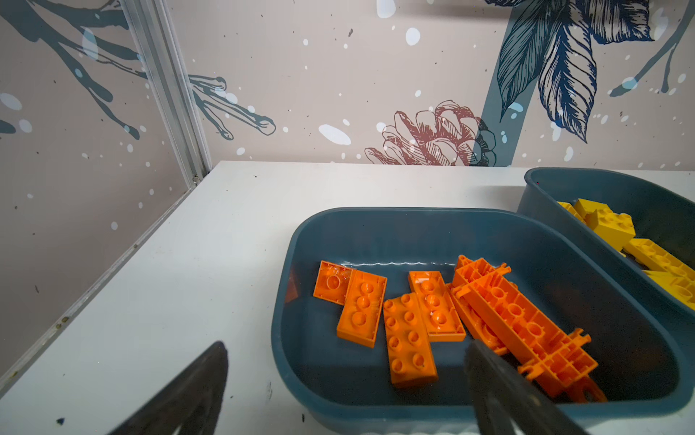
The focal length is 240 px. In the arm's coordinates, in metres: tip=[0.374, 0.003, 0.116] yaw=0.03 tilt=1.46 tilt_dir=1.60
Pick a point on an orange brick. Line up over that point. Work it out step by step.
Orange brick: at (358, 322)
Spot straight below the gripper: (342, 402)
Error right in the image ≈ 0.014 m
Error up in the image ≈ 0.075 m
Image right, in the arm's axes = (cos(yaw), sin(yaw)) = (cos(0.03), sin(0.03)) = (1.000, 0.030)
Image up, in the arm's axes = (-sin(yaw), cos(yaw)) = (-0.030, 1.000)
Move = error right × image right + error up × image up = 0.014 × (1.000, 0.030) + 0.075 × (-0.030, 1.000) = (0.012, 0.075) m
Target = tip + move = (0.374, 0.003) + (0.012, 0.075) = (0.386, 0.078) m
Distance to move = √(0.012² + 0.075²) = 0.076 m
Lined up to begin with (within 0.02 m)? 0.076 ≥ 0.02, so no
